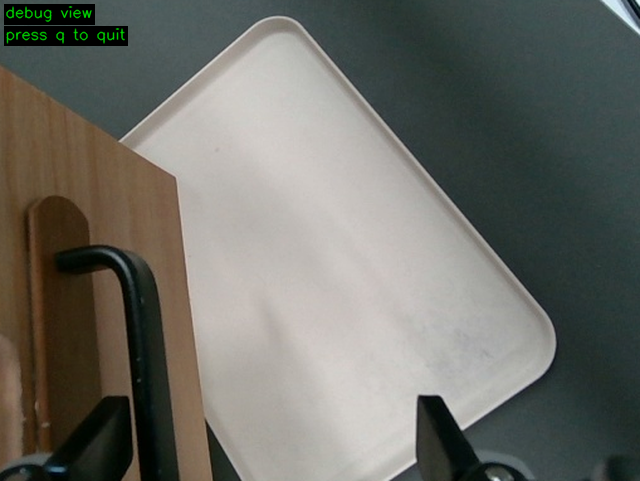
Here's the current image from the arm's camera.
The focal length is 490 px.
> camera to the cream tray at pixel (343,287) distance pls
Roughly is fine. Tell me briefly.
Somewhere near 41 centimetres.
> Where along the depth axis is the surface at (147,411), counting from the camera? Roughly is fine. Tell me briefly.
Estimated at 15 centimetres.
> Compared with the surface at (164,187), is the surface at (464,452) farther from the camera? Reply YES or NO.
NO.
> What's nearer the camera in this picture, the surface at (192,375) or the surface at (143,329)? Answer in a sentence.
The surface at (143,329) is the nearer one.
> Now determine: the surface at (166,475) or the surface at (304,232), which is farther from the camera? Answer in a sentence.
The surface at (304,232) lies farther out.
